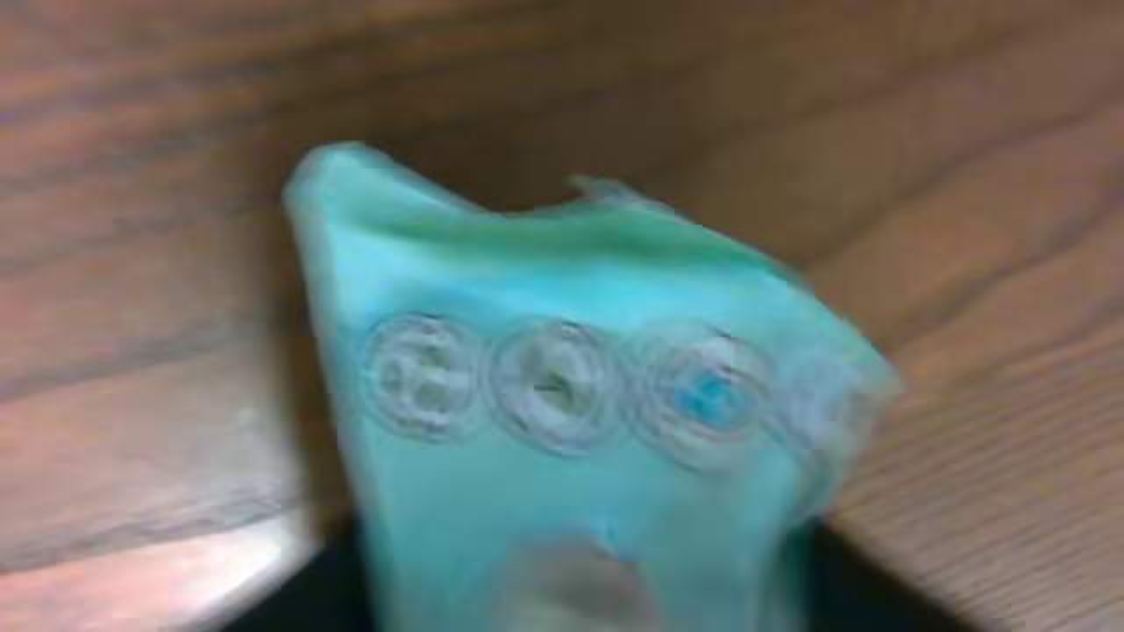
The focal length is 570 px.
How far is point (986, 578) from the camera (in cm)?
13.3
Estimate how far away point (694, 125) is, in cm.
9.5
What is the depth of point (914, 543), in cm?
12.6
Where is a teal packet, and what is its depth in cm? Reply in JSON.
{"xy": [610, 394], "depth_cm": 8.4}
